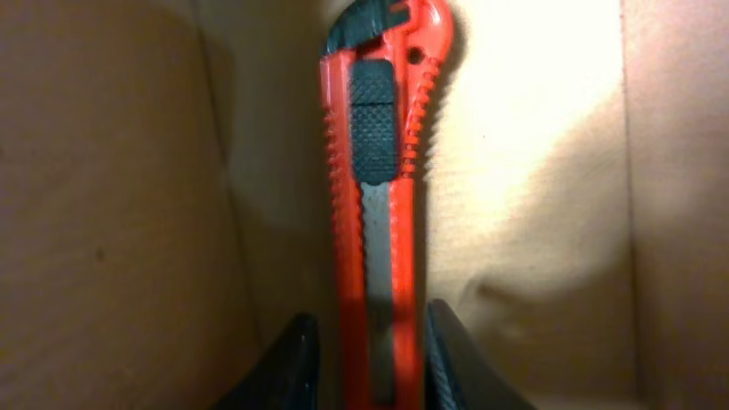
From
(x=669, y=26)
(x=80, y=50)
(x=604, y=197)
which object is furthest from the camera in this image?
(x=604, y=197)

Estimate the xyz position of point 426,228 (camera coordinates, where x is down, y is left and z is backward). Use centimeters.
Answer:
(0.8, -2.2, -12.2)

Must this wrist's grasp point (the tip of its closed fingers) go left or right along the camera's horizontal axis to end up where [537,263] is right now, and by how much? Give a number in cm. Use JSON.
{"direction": "right", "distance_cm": 5.8}

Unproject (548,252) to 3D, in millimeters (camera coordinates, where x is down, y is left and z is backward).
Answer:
(16, -61, -120)

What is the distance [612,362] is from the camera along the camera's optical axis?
124 millimetres

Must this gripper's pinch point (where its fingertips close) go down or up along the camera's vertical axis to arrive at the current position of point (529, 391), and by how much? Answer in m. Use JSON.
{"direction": "down", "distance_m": 0.031}

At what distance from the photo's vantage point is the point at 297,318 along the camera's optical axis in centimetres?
8.7

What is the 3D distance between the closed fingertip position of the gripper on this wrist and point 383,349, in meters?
0.011

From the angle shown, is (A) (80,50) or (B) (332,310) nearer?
(A) (80,50)

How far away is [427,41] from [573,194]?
68mm

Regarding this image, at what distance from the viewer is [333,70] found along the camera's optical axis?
0.092m

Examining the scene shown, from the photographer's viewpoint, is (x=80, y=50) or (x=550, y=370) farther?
(x=550, y=370)

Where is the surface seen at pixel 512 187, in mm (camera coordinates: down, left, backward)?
(-5, -48, -118)

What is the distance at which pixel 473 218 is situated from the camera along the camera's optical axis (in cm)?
12.1

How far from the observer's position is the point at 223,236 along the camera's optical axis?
11.4cm

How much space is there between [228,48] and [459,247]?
0.325 feet

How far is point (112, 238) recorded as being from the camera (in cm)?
7.3

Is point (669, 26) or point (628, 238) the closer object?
point (669, 26)

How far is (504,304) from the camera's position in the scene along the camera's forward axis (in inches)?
4.88

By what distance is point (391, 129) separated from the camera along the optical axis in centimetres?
9.2

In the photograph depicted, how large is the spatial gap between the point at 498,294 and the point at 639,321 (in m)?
0.046

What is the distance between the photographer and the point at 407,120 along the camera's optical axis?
0.096 meters

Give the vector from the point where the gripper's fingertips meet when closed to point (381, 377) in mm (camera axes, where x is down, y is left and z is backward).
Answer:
(13, -6, -7)

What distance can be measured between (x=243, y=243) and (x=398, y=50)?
77 mm

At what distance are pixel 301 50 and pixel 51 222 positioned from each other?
0.083 m

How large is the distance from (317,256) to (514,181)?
0.223 ft

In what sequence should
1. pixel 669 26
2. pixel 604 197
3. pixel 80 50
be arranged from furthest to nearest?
pixel 604 197
pixel 669 26
pixel 80 50
